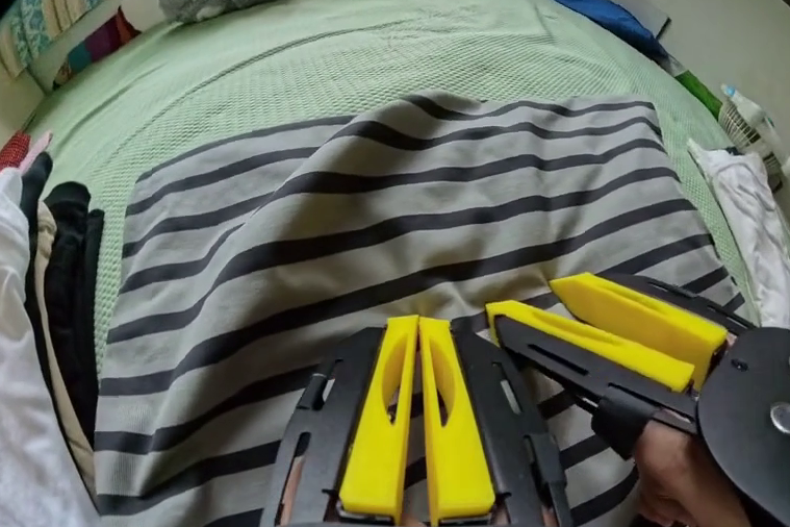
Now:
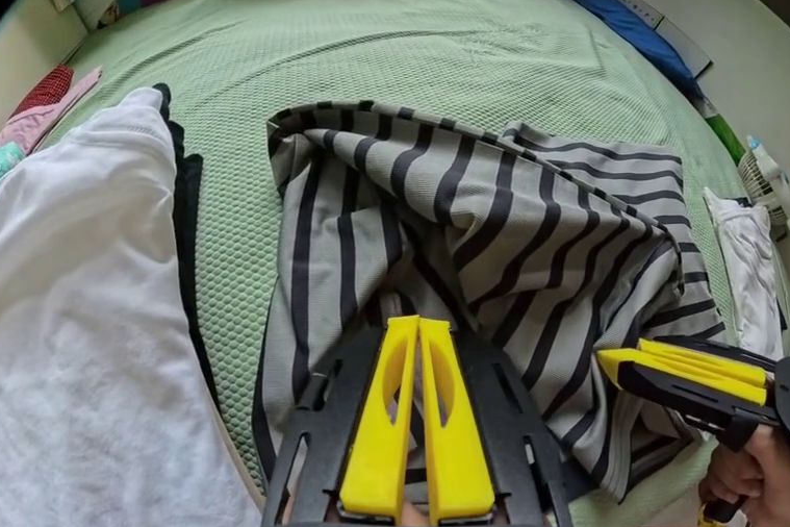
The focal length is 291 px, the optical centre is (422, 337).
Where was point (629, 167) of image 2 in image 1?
[587, 121]
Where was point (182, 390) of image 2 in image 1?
[47, 464]
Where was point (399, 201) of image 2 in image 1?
moved
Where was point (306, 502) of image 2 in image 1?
on the gripper
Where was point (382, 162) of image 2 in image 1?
moved
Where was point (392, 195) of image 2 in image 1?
moved
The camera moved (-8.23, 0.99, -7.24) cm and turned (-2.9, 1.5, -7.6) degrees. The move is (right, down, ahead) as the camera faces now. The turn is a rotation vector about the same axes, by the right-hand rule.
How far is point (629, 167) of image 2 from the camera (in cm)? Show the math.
Match in image 1: (587, 121)
Lens distortion: too large to triangulate
Estimated depth ≈ 32.1 cm
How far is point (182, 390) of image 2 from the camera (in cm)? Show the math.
Match in image 1: (47, 464)
Lens distortion: too large to triangulate
Estimated depth ≈ 13.0 cm
